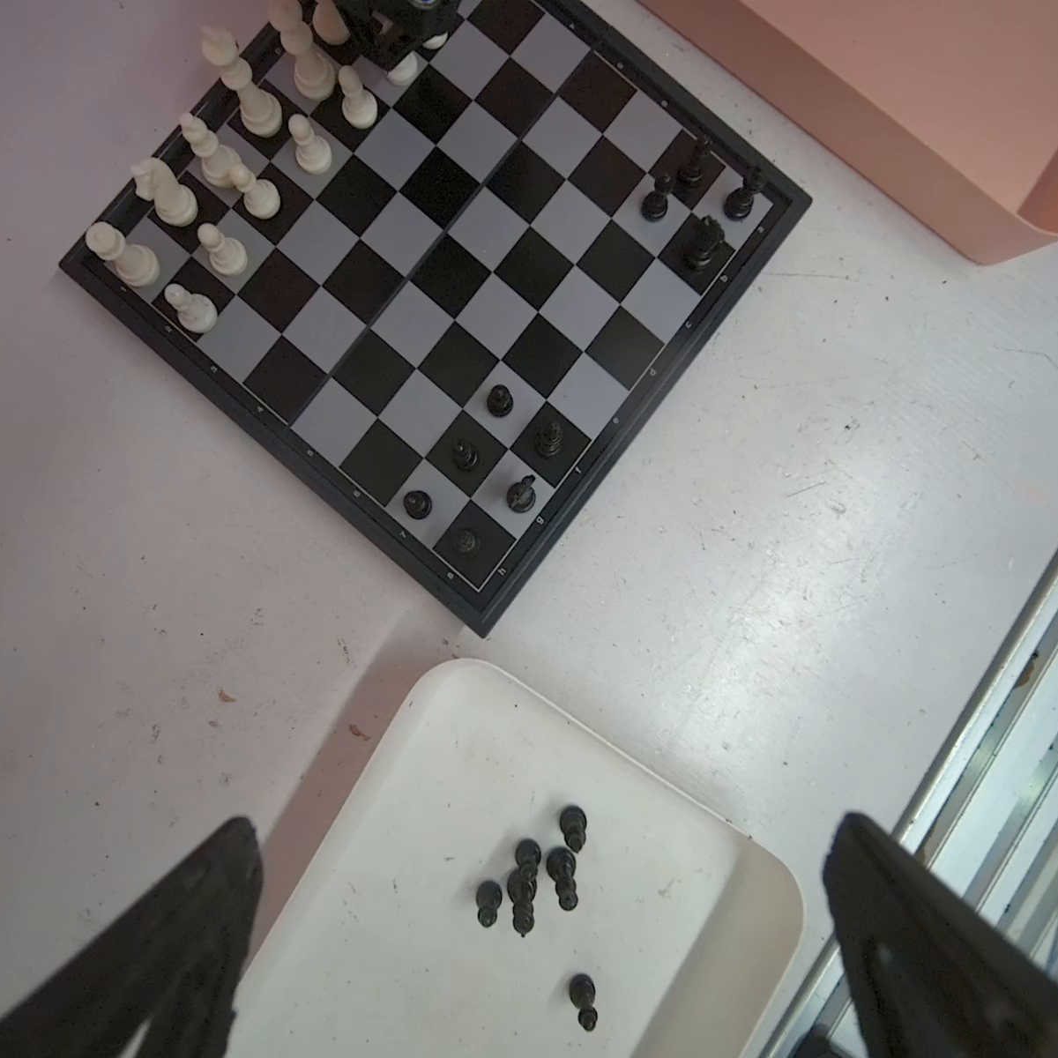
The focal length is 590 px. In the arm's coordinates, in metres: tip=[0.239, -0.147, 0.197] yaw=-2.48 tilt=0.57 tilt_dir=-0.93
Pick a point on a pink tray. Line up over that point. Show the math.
Pink tray: at (996, 108)
Going straight down, the gripper lands at: (528, 681)
Gap right in the image ≈ 0.245 m
Gap up in the image ≈ 0.272 m
Image right, in the arm's axes = (cos(yaw), sin(yaw)) = (cos(-2.48), sin(-2.48)) = (-0.789, -0.614)
Image up, in the arm's axes = (-sin(yaw), cos(yaw)) = (0.614, -0.789)
Move = gap right * image right + gap up * image up = 0.245 * (-0.789, -0.614) + 0.272 * (0.614, -0.789) = (-0.026, -0.365) m
Goal = tip + move = (0.239, -0.147) + (-0.026, -0.365) = (0.213, -0.512) m
Length of the move = sqrt((-0.026)^2 + (-0.365)^2) = 0.366 m
Lined up before the move (within 0.02 m)? 0.366 >= 0.02, so no
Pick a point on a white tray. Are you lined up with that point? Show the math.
White tray: at (379, 972)
Going straight down, the gripper lands at: (528, 681)
Gap right in the image ≈ -0.069 m
Gap up in the image ≈ -0.123 m
Image right, in the arm's axes = (cos(yaw), sin(yaw)) = (cos(-2.48), sin(-2.48)) = (-0.789, -0.614)
Image up, in the arm's axes = (-sin(yaw), cos(yaw)) = (0.614, -0.789)
Move = gap right * image right + gap up * image up = -0.069 * (-0.789, -0.614) + (-0.123) * (0.614, -0.789) = (-0.021, 0.139) m
Goal = tip + move = (0.239, -0.147) + (-0.021, 0.139) = (0.218, -0.008) m
Length of the move = sqrt((-0.021)^2 + 0.139^2) = 0.141 m
Lined up (within 0.02 m)? 0.141 >= 0.02, so no
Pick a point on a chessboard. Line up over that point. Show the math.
Chessboard: at (456, 270)
Going straight down, the gripper lands at: (528, 681)
Gap right in the image ≈ -0.033 m
Gap up in the image ≈ 0.178 m
Image right, in the arm's axes = (cos(yaw), sin(yaw)) = (cos(-2.48), sin(-2.48)) = (-0.789, -0.614)
Image up, in the arm's axes = (-sin(yaw), cos(yaw)) = (0.614, -0.789)
Move = gap right * image right + gap up * image up = -0.033 * (-0.789, -0.614) + 0.178 * (0.614, -0.789) = (0.135, -0.120) m
Goal = tip + move = (0.239, -0.147) + (0.135, -0.120) = (0.374, -0.267) m
Length of the move = sqrt(0.135^2 + (-0.120)^2) = 0.181 m
Lined up before the move (within 0.02 m)? 0.181 >= 0.02, so no
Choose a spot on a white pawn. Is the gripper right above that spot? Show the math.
White pawn: at (132, 262)
Going straight down, the gripper lands at: (528, 681)
Gap right in the image ≈ -0.174 m
Gap up in the image ≈ 0.175 m
Image right, in the arm's axes = (cos(yaw), sin(yaw)) = (cos(-2.48), sin(-2.48)) = (-0.789, -0.614)
Image up, in the arm's axes = (-sin(yaw), cos(yaw)) = (0.614, -0.789)
Move = gap right * image right + gap up * image up = -0.174 * (-0.789, -0.614) + 0.175 * (0.614, -0.789) = (0.245, -0.031) m
Goal = tip + move = (0.239, -0.147) + (0.245, -0.031) = (0.484, -0.178) m
Length of the move = sqrt(0.245^2 + (-0.031)^2) = 0.247 m
Lined up (within 0.02 m)? 0.247 >= 0.02, so no
